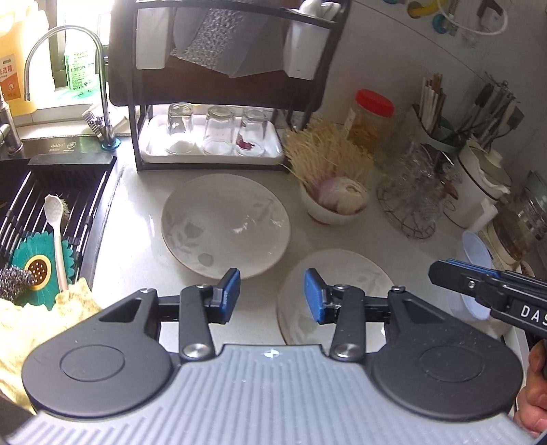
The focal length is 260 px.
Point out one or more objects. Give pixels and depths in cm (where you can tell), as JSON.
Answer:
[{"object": "sink", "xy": [44, 212]}, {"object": "black dish rack", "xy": [133, 128], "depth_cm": 34.7}, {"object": "white bowl", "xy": [326, 214], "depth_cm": 38.5}]

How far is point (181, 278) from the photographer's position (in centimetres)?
32.3

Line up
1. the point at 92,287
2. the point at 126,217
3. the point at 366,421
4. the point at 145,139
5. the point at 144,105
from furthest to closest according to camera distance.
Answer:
the point at 145,139, the point at 144,105, the point at 126,217, the point at 92,287, the point at 366,421

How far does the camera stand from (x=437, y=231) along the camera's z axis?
52.5 centimetres

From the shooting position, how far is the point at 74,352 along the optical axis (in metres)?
0.05

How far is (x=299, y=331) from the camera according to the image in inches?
12.11

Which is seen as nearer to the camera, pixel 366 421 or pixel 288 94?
pixel 366 421

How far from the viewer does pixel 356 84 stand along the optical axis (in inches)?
20.38

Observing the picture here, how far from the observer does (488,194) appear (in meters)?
0.46

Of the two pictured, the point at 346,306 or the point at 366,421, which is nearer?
the point at 366,421

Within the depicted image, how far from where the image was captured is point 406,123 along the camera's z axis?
55.9cm

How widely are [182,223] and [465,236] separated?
0.60 meters

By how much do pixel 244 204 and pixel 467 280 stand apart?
33.9 centimetres

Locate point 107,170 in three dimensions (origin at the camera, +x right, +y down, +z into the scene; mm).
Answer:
(-317, -85, 412)

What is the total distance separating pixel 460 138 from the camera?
57.4 centimetres

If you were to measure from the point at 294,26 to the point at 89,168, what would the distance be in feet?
1.46

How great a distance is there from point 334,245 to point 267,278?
0.444 feet

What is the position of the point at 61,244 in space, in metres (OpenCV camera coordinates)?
(-0.387, 0.053, 0.348)
